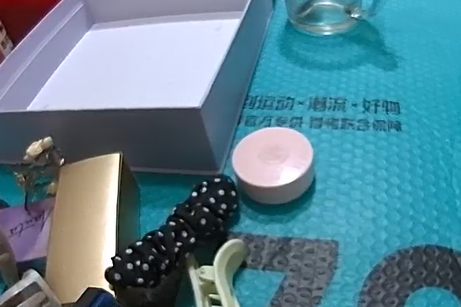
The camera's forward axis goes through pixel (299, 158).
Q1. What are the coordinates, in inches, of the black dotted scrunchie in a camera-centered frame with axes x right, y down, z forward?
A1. (-2.3, 1.4, 8.3)

